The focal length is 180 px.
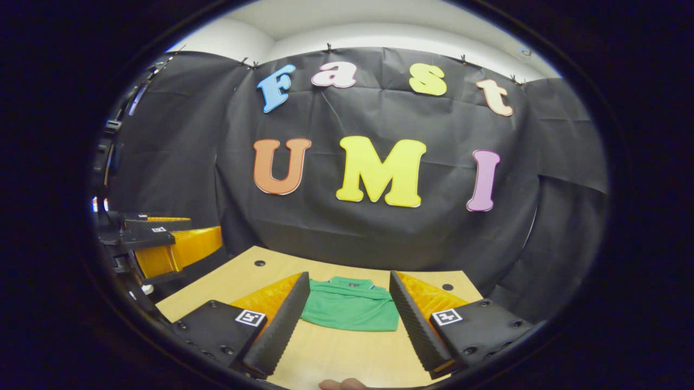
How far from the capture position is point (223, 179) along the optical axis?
74.7 centimetres

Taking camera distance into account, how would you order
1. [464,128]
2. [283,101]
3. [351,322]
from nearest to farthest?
[351,322] → [464,128] → [283,101]

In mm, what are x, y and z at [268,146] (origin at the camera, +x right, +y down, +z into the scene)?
(-386, -295, 756)

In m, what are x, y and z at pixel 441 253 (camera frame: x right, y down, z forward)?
(0.441, 0.289, 0.706)

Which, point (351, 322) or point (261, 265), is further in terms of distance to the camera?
point (261, 265)

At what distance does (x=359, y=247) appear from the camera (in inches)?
30.05

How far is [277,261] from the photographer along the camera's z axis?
29.20 inches

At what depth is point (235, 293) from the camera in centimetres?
44.0

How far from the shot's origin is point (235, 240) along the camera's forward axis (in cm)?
85.2

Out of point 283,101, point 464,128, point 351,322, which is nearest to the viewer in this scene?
point 351,322

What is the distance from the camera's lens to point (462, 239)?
671 mm

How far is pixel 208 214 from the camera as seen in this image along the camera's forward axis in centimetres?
69.8

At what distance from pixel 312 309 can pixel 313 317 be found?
45 millimetres

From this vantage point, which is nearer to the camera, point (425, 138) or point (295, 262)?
point (425, 138)

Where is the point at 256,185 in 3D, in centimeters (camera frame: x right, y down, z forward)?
(-45.3, -8.1, 78.7)

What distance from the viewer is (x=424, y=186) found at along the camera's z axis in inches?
26.57

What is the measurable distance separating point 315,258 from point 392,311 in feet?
1.556

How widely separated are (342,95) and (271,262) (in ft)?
3.116

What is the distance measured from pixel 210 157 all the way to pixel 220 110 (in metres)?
0.325

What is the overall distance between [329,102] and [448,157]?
1.977ft

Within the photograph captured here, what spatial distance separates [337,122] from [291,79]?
434 mm

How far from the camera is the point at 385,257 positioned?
754 mm

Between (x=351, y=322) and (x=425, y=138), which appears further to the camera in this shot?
(x=425, y=138)
